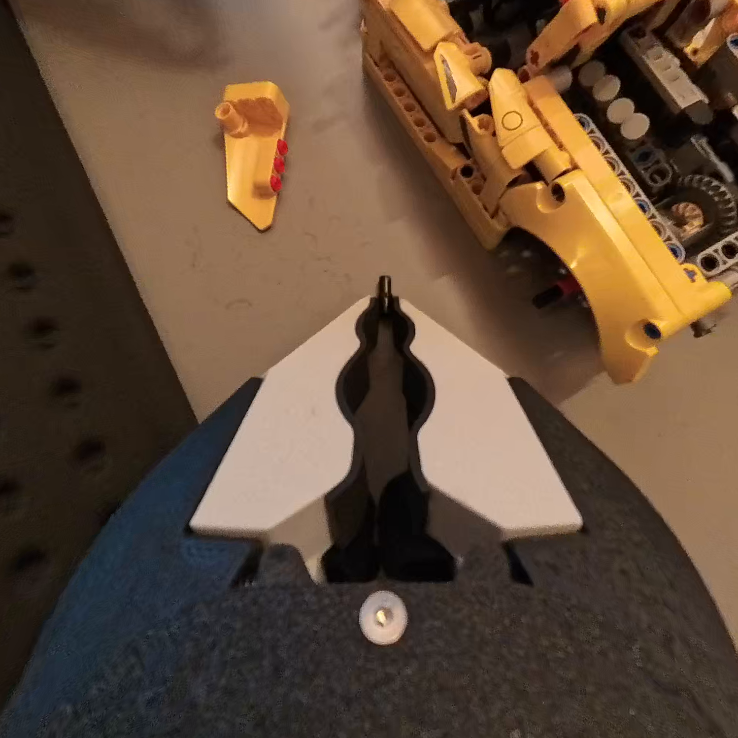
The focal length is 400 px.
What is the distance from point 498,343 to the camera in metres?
0.15

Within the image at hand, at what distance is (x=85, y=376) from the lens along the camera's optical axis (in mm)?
133

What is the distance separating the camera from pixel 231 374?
151 mm

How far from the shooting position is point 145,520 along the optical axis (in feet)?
0.23

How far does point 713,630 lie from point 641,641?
0.033 ft

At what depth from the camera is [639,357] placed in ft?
0.36

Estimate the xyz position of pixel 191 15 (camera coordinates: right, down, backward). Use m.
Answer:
(-0.078, -0.157, -0.169)

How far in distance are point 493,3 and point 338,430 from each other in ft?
0.52

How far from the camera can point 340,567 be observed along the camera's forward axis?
0.14 meters

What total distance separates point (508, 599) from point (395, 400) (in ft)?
0.33

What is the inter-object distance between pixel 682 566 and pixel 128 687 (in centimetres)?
7.4

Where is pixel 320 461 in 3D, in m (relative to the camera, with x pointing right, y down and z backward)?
(-0.009, 0.017, -0.077)

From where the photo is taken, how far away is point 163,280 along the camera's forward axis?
0.16 m

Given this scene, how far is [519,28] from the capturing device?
13.4cm

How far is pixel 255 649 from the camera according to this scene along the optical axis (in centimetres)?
5.0

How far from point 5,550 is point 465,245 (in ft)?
0.58

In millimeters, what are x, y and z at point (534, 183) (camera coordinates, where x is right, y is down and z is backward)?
(54, -61, -122)

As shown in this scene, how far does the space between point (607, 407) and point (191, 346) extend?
0.16m
